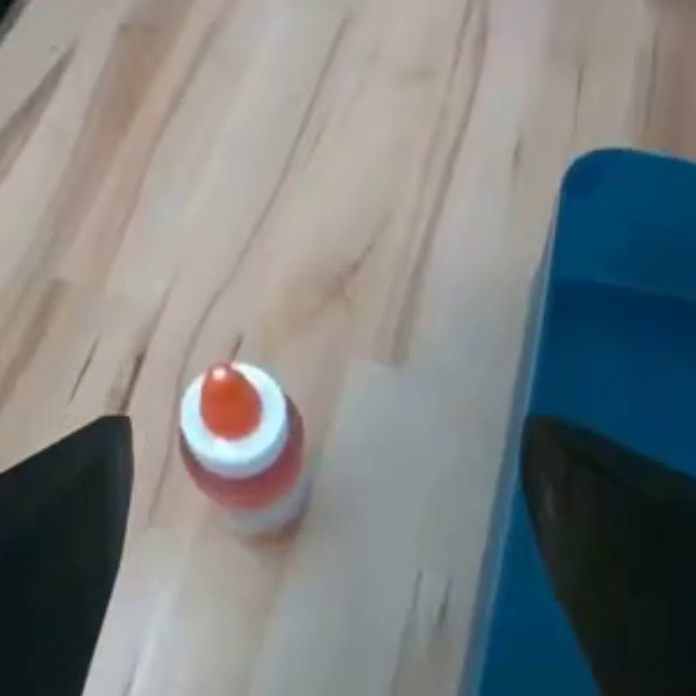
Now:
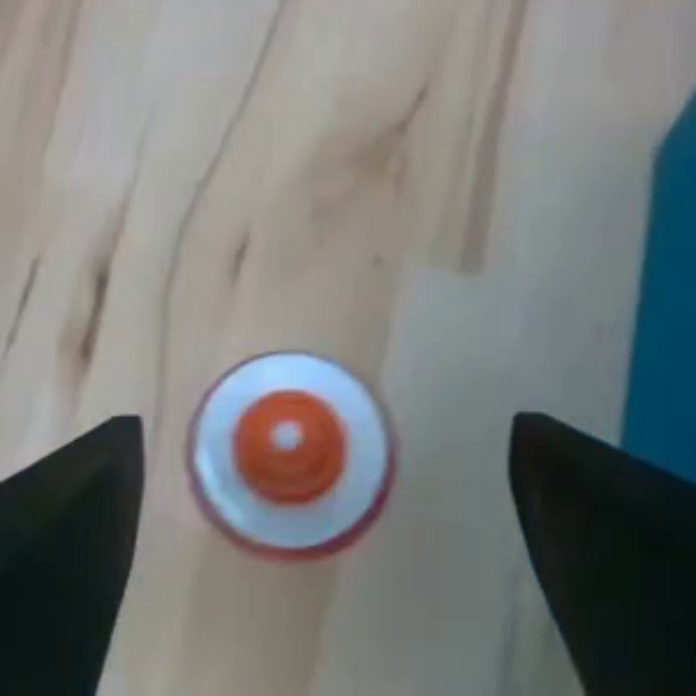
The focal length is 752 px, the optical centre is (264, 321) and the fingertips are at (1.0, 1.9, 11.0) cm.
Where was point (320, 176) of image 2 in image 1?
[296, 297]
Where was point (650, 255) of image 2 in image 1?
[523, 361]
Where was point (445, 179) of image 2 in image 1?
[383, 303]
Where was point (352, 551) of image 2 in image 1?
[303, 548]
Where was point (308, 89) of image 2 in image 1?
[293, 238]
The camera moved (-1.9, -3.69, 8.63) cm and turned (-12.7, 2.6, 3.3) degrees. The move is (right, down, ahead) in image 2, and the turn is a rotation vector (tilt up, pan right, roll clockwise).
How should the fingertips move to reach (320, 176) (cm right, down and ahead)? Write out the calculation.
Same point in image 1: (296, 297)
Lens distortion: small
Without the rotation = (296, 297) rotated by (12.7, -2.6, -3.3) degrees = (256, 125)
Shift in x = 256 - 320 = -64 px
Pixels from centre = 256 - 264 = -8 px
Depth = (focal length * move right - pixels from centre * move ahead) / shift = (752 * (-1.9) - (-8) * 8.63) / (-64) = (-1428.8 - (-69.04)) / (-64) = -1359.76 / (-64) = 21.2 cm
Right of the camera = (x - centre x) * depth / focal length = (320 - 264) * 21.2 / 752 = 1.6 cm
Down from the camera = (y - centre y) * depth / focal length = (176 - 321) * 21.2 / 752 = -4.1 cm
Offset = (right, down, depth) - fingertips = (1.6, -4.1, 21.2) - (1.0, 1.9, 11.0) = (0.6, -6.0, 10.2) cm
Is that point where the fingertips would close? no
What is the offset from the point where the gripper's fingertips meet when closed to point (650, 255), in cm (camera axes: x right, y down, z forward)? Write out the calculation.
Same point in image 1: (523, 361)
Lens distortion: small
Without the rotation = (523, 361) rotated by (12.7, -2.6, -3.3) degrees = (486, 180)
Shift in x = 486 - 650 = -164 px
Pixels from centre = 486 - 264 = 222 px
Depth = (focal length * move right - pixels from centre * move ahead) / shift = (752 * (-1.9) - 222 * 8.63) / (-164) = (-1428.8 - 1915.86) / (-164) = -3344.66 / (-164) = 20.4 cm
Right of the camera = (x - centre x) * depth / focal length = (650 - 264) * 20.4 / 752 = 10.5 cm
Down from the camera = (y - centre y) * depth / focal length = (255 - 321) * 20.4 / 752 = -1.8 cm
Offset = (right, down, depth) - fingertips = (10.5, -1.8, 20.4) - (1.0, 1.9, 11.0) = (9.5, -3.7, 9.4) cm
Is that point where the fingertips would close? no
